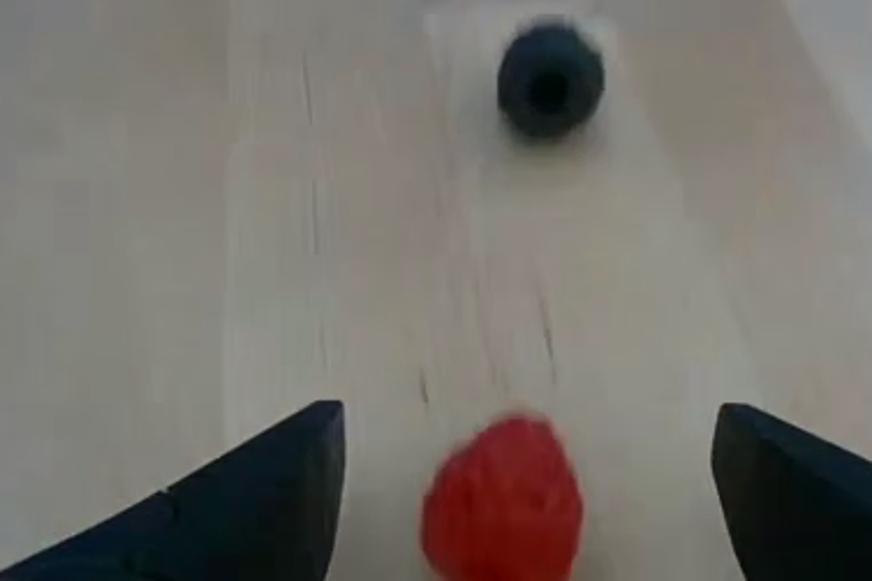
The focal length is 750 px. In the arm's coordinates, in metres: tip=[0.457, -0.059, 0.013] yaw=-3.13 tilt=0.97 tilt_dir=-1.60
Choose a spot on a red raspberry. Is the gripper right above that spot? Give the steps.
Red raspberry: at (503, 503)
Where the gripper would land: (534, 447)
Error right in the image ≈ -0.005 m
Error up in the image ≈ -0.009 m
Image right, in the arm's axes = (cos(yaw), sin(yaw)) = (cos(-3.13), sin(-3.13)) = (-1.000, -0.012)
Image up, in the arm's axes = (-sin(yaw), cos(yaw)) = (0.012, -1.000)
Move = error right · image right + error up · image up = -0.005 · (-1.000, -0.012) + (-0.009) · (0.012, -1.000) = (0.005, 0.009) m
Target = tip + move = (0.457, -0.059) + (0.005, 0.009) = (0.462, -0.050) m
Length of the move = √(0.005² + 0.009²) = 0.010 m
Lined up (within 0.02 m)? 0.010 < 0.02, so yes
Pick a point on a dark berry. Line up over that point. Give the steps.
Dark berry: at (551, 77)
Where the gripper would land: (534, 447)
Error right in the image ≈ 0.008 m
Error up in the image ≈ 0.084 m
Image right, in the arm's axes = (cos(yaw), sin(yaw)) = (cos(-3.13), sin(-3.13)) = (-1.000, -0.012)
Image up, in the arm's axes = (-sin(yaw), cos(yaw)) = (0.012, -1.000)
Move = error right · image right + error up · image up = 0.008 · (-1.000, -0.012) + 0.084 · (0.012, -1.000) = (-0.007, -0.084) m
Target = tip + move = (0.457, -0.059) + (-0.007, -0.084) = (0.450, -0.143) m
Length of the move = √((-0.007)² + (-0.084)²) = 0.084 m
Lined up before moving (within 0.02 m)? 0.084 ≥ 0.02, so no
